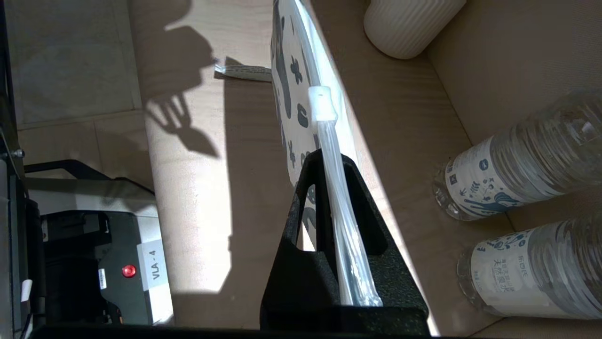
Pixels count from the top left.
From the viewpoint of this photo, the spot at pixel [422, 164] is 33.6 cm away.
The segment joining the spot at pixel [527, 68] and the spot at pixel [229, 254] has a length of 33.4 cm.
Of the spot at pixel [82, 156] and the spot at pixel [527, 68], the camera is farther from the spot at pixel [82, 156].
